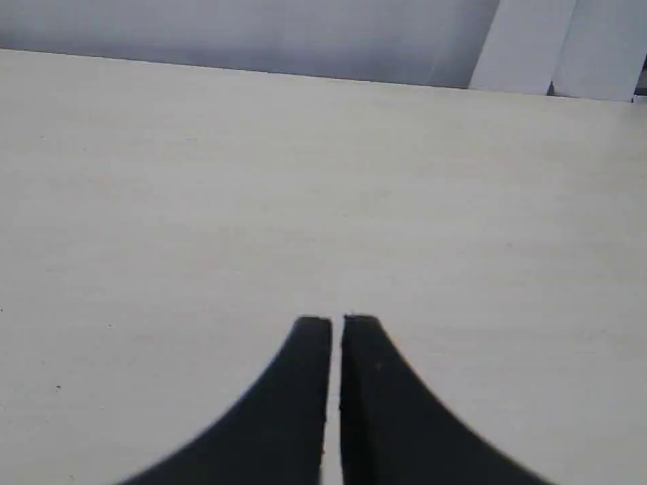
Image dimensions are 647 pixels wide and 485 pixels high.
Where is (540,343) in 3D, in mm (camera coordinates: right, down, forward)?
(138, 64, 386)

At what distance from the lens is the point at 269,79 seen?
2.233 feet

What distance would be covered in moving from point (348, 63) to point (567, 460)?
1.781 ft

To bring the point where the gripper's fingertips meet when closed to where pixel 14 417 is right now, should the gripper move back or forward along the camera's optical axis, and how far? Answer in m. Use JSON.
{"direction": "forward", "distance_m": 0.170}

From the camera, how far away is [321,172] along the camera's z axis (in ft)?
1.724

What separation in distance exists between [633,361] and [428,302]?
0.132 meters

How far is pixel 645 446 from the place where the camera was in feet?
1.085

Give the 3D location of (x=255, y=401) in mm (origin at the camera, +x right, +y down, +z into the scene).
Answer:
(-9, 22, 83)

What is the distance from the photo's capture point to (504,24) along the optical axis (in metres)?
0.718

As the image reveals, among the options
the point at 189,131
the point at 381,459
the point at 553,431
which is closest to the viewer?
the point at 381,459

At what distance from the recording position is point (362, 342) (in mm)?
103

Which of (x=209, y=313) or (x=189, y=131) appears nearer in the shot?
(x=209, y=313)

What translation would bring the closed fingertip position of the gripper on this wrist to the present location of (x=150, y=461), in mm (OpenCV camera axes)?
(-83, 78, 162)

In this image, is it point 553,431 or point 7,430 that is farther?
point 553,431

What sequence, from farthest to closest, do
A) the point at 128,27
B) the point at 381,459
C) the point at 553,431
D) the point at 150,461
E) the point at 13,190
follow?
the point at 128,27 > the point at 13,190 > the point at 553,431 > the point at 150,461 > the point at 381,459

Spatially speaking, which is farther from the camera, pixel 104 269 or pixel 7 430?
pixel 104 269

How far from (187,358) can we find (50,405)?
70 millimetres

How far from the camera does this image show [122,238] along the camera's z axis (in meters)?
0.413

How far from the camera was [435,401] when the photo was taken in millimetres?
85

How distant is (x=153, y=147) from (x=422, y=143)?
0.259m

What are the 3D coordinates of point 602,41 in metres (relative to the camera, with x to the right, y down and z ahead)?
(0.341, -0.247, 0.735)

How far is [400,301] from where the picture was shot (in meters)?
0.400

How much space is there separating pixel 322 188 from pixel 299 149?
6.8cm

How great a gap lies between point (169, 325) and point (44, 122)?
0.911 feet

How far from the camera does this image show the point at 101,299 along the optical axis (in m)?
0.363

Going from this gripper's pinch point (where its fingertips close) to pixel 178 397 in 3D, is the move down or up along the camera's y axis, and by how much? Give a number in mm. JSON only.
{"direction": "down", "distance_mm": 56}

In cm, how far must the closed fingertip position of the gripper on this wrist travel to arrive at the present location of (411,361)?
24.6
